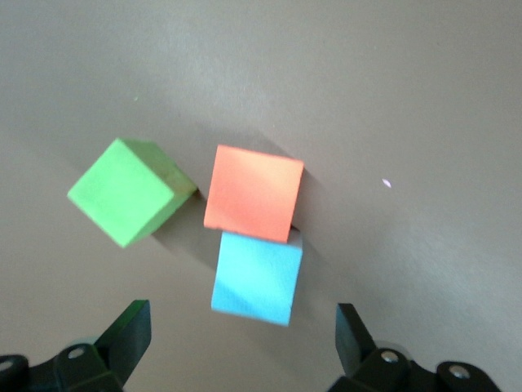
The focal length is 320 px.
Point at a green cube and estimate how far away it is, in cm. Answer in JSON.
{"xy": [130, 190], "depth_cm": 23.2}
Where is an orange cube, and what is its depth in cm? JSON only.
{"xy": [254, 193], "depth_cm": 22.6}
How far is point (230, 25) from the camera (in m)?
0.270
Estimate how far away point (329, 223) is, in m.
0.282
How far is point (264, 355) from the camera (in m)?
0.300
